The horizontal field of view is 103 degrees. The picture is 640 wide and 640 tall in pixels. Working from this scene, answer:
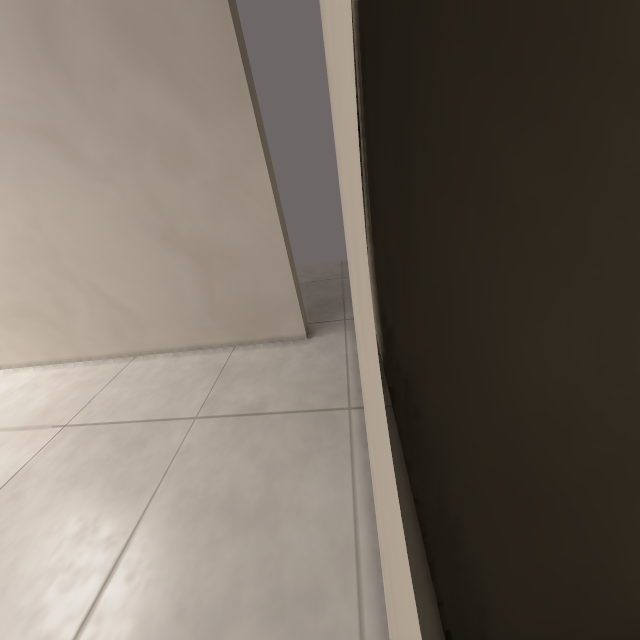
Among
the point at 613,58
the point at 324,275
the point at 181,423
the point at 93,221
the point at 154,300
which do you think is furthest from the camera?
the point at 324,275

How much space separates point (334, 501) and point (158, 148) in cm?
127.1

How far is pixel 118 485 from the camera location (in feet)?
2.620

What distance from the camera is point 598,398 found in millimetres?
110

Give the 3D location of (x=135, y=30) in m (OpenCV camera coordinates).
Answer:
(-0.543, -0.852, 0.740)

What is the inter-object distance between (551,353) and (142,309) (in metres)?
1.525

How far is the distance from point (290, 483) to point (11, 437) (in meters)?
1.257

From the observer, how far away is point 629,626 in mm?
107

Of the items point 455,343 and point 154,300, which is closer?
point 455,343

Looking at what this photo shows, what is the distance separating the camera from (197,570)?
0.589m

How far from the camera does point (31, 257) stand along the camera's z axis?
1.148 metres

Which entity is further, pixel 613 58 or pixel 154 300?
pixel 154 300

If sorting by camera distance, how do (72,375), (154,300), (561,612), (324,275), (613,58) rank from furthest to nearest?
(324,275)
(72,375)
(154,300)
(561,612)
(613,58)

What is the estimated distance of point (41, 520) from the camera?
74.5 centimetres

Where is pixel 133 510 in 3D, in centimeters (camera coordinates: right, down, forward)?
(-53.9, 55.1, 72.7)

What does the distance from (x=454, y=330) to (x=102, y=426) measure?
134.7 centimetres

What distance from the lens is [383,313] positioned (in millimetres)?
851

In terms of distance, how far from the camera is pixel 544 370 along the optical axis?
140 millimetres

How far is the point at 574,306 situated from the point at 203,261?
3.959 feet

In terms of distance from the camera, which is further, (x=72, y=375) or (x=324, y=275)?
(x=324, y=275)

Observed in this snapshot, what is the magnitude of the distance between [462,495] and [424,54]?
480 millimetres

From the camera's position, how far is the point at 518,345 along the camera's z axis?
0.525ft

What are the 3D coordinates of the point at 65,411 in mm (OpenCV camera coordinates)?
(-1153, 414, 1139)
